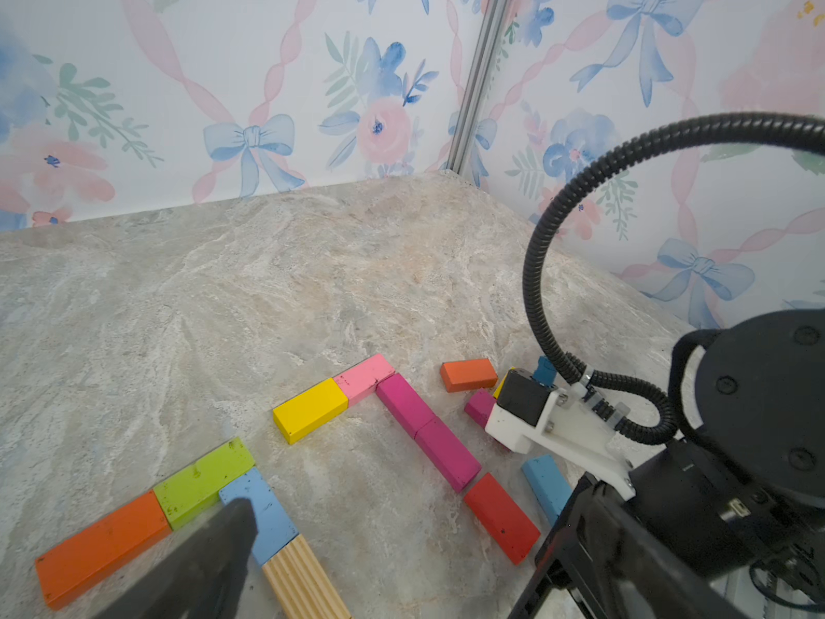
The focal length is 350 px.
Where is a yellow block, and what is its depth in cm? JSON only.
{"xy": [320, 403], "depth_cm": 31.1}
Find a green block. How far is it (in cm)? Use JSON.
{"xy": [189, 492], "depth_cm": 24.1}
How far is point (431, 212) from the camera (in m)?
0.650
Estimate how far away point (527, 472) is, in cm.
31.8
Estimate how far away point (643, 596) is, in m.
0.073
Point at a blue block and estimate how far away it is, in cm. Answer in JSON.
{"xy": [275, 526], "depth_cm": 23.8}
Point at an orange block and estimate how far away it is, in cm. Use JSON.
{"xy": [88, 557], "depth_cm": 20.8}
